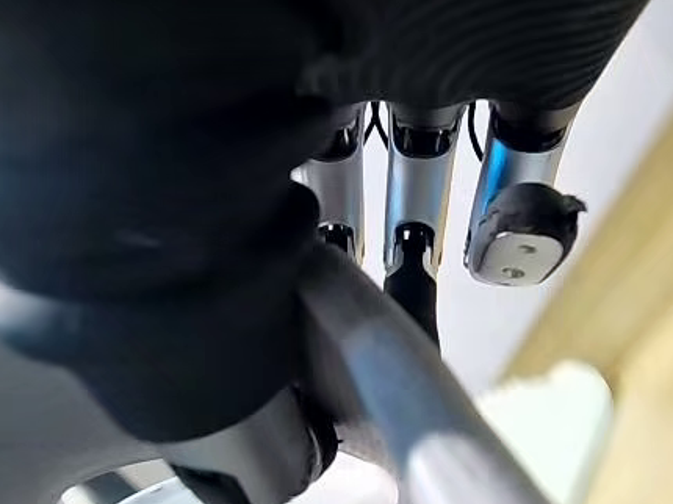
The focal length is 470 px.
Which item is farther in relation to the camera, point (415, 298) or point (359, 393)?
point (415, 298)

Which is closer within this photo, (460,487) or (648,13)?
(460,487)

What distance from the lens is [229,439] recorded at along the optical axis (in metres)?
0.069

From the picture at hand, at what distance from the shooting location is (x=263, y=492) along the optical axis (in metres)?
0.075

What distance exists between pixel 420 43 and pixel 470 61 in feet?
0.033

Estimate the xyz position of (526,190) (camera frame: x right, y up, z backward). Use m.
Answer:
(0.050, 0.016, -0.122)

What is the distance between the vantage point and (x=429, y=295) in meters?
0.139

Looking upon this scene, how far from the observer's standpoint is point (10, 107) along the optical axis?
0.043 metres

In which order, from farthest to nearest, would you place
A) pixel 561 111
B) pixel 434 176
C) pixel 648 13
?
pixel 648 13
pixel 434 176
pixel 561 111

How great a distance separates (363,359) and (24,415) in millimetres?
48

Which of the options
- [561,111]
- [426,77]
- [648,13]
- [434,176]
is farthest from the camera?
[648,13]

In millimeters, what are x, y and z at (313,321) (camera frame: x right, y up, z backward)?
(-4, -11, -75)

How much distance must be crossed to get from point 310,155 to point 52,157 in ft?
0.093

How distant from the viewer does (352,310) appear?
0.241 ft

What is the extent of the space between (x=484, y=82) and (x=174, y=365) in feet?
0.204

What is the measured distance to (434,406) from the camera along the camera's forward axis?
6.2 cm

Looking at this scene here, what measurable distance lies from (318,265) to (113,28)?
0.044 metres

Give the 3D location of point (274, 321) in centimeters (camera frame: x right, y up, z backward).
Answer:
(-0.9, -1.0, -6.7)

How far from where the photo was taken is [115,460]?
7.3 cm

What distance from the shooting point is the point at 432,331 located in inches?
5.23

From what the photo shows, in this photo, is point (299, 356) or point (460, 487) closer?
point (460, 487)

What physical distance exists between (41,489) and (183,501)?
23 millimetres

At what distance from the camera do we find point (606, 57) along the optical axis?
0.261ft
